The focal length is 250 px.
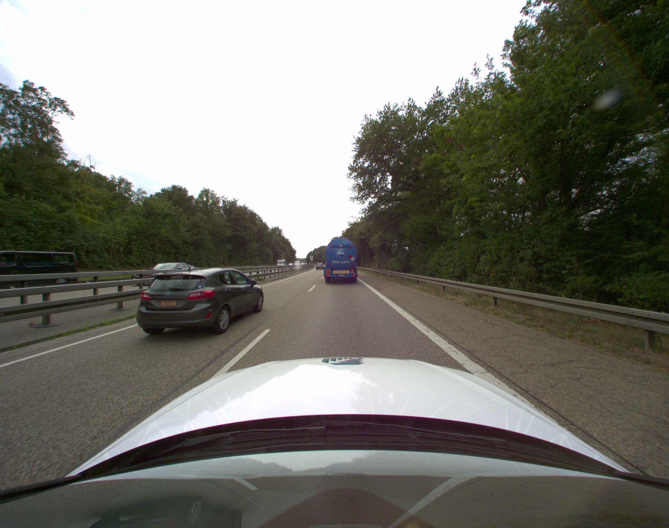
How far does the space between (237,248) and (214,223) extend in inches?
683

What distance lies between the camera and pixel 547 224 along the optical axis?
991cm

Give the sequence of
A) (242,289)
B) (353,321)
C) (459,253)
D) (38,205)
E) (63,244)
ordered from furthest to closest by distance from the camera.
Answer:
(63,244) → (38,205) → (459,253) → (242,289) → (353,321)

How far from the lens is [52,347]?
15.5 ft

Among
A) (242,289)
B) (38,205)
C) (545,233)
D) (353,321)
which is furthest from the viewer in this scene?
(38,205)

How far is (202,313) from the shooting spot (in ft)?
15.7

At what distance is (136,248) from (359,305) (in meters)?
31.9

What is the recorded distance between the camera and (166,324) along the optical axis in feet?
13.3

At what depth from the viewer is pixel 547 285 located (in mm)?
9372

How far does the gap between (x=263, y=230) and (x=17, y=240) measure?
51.9 metres

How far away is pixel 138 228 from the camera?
29683 mm

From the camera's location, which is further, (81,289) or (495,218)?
(495,218)

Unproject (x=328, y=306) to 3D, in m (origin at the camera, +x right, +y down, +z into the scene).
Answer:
(-0.37, 1.54, 8.85)

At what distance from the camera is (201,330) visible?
4762 mm

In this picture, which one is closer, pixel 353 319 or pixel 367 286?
pixel 353 319

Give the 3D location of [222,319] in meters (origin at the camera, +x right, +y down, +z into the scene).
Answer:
(-2.71, 1.30, 5.83)

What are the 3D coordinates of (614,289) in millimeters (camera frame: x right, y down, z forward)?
(7692, 740, 7002)

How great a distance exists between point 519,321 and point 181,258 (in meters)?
43.2

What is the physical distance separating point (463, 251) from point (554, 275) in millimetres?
5584

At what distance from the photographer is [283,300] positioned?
10212 mm

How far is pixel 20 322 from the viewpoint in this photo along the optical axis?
6.06 m

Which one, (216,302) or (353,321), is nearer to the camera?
(216,302)

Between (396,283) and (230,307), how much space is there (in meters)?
13.7
